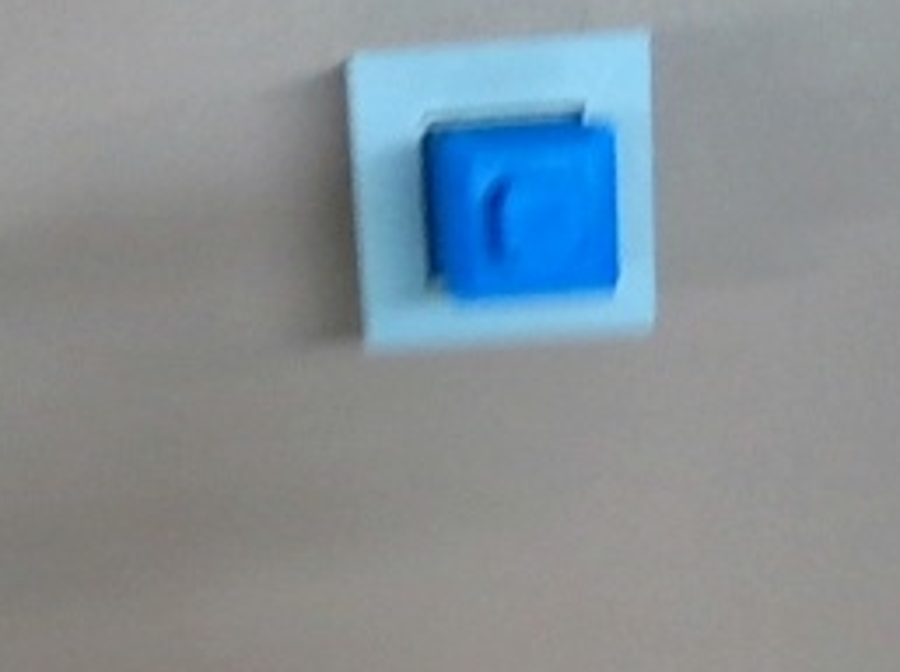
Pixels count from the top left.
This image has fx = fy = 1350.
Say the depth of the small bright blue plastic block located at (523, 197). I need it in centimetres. About 39.3cm.
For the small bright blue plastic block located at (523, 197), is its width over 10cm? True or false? False.
